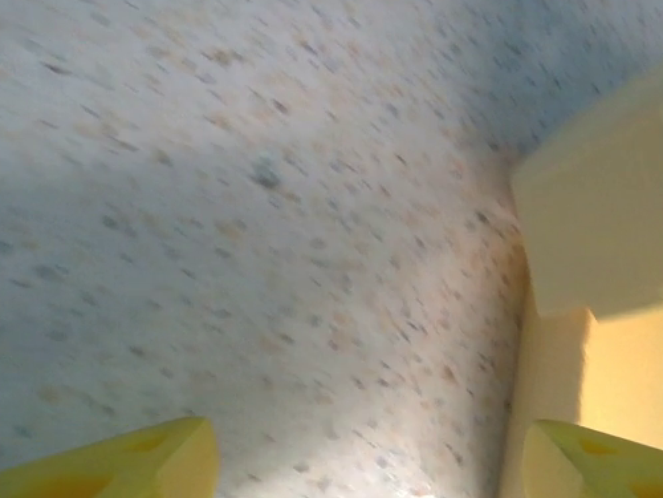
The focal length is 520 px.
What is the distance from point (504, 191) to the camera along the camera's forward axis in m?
0.17

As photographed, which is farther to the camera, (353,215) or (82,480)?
(353,215)

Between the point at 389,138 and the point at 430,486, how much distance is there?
0.10m

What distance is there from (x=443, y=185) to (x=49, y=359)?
0.382ft

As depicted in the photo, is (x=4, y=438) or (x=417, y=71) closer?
(x=4, y=438)

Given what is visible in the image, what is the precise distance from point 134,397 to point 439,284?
0.09 meters

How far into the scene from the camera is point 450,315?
15.6cm

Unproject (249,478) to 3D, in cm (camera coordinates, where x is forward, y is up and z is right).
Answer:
(12.6, -5.6, -2.0)

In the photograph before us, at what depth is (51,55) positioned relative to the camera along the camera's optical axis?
4.80 inches

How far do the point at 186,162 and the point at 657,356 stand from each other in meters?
0.18

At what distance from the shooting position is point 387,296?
14.8 cm

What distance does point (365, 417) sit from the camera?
0.461 feet

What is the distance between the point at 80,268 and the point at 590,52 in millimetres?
200

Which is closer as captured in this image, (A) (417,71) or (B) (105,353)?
(B) (105,353)

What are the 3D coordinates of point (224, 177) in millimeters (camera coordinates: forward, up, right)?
(134, 18, -27)

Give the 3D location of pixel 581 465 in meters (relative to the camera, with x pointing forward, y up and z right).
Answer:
(0.069, -0.030, 0.035)

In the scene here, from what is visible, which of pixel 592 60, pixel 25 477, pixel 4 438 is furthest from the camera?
pixel 592 60

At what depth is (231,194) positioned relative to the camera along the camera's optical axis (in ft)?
0.44

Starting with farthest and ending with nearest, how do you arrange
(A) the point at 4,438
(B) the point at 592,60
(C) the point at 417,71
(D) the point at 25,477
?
(B) the point at 592,60, (C) the point at 417,71, (A) the point at 4,438, (D) the point at 25,477

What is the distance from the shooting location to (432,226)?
6.24 inches

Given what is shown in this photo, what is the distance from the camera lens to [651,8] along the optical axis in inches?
8.87

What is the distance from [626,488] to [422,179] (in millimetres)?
110

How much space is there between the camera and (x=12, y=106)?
0.12 meters
